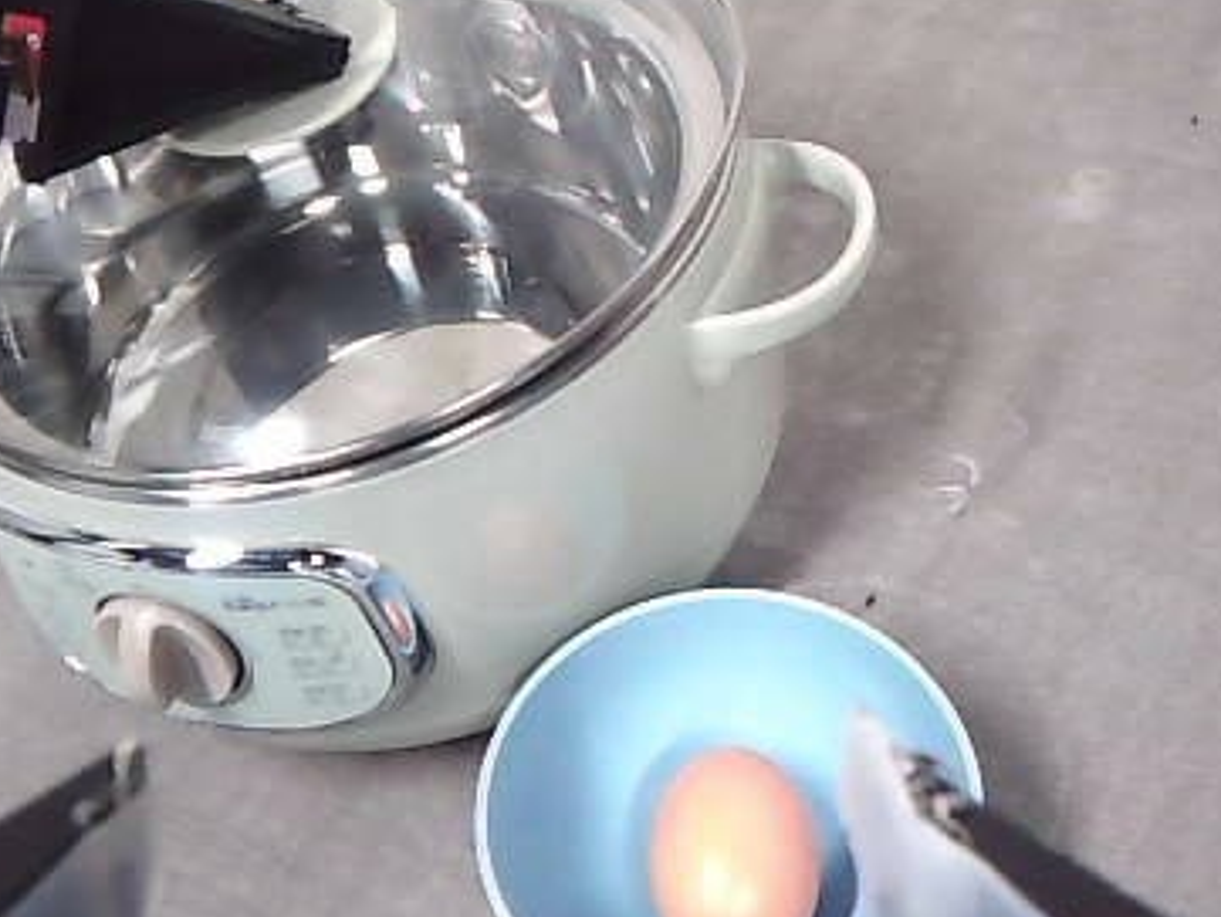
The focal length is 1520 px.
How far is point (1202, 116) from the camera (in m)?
0.55
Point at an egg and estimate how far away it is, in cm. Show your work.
Pixel: (739, 861)
Edge pixels: (651, 862), (820, 862)
Apparent size = 820 - 651 = 169 px
Actual size ≈ 4.1 cm
Distance = focal length × actual size / apparent size = 1520 × 4.1 / 169 = 36.9 cm
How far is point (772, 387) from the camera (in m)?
0.43
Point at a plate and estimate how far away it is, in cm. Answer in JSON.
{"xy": [573, 749], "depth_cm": 39.9}
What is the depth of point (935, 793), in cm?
11.8
